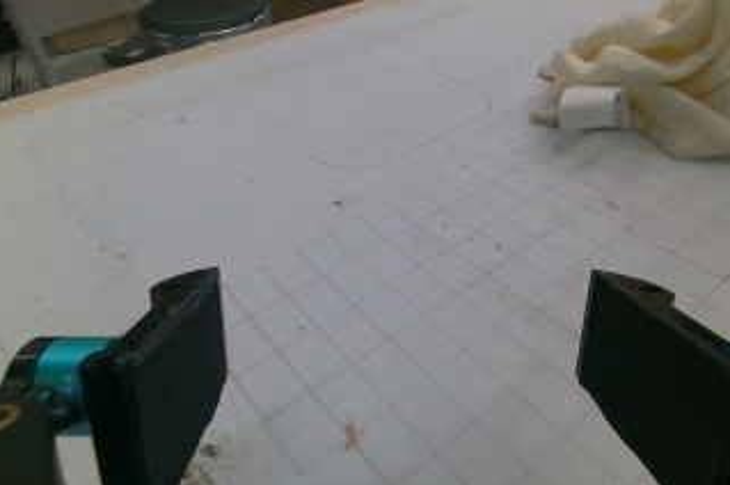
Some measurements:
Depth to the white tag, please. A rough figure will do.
30cm
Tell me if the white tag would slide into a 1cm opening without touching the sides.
no
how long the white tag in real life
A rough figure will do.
4cm
